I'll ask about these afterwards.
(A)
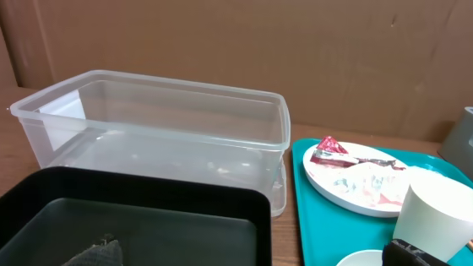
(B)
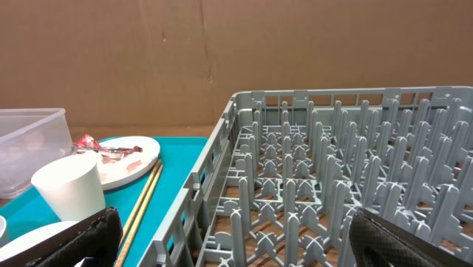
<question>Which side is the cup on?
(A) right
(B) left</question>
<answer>(B)</answer>
